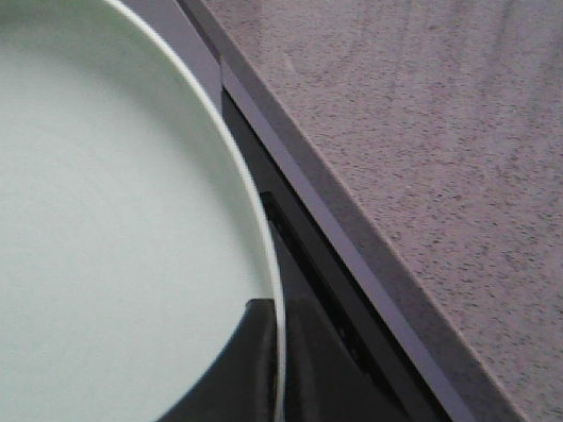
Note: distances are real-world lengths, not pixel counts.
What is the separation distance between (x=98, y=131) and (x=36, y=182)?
0.024m

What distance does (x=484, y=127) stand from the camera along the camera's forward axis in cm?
45.8

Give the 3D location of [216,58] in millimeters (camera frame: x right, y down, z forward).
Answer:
(-86, -203, 697)

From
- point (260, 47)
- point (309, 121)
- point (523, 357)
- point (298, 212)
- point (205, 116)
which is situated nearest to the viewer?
point (205, 116)

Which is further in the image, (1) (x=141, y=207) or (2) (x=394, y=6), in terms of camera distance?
(2) (x=394, y=6)

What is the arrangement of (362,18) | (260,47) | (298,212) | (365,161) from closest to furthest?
(365,161) → (298,212) → (260,47) → (362,18)

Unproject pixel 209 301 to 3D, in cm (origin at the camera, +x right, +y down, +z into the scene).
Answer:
(-1.9, 2.4, 13.9)

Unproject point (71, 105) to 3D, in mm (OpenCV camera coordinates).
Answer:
(-59, -30, 149)

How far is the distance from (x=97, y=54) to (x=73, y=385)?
0.092 meters

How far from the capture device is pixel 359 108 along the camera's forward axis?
0.479 metres

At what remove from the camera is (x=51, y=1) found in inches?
5.40

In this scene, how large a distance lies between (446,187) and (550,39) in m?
0.339

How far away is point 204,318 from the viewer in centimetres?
14.0

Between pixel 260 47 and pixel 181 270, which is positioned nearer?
pixel 181 270

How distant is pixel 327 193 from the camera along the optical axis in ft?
1.390

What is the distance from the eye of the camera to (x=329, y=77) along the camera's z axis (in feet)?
1.719

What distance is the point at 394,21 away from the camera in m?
0.637

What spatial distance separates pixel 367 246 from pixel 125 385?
0.833 feet

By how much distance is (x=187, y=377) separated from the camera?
0.140m

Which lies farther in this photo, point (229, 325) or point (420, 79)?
point (420, 79)

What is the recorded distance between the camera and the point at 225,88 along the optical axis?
68.9cm

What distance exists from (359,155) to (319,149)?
1.27 inches

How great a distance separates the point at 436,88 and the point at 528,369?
30.8cm
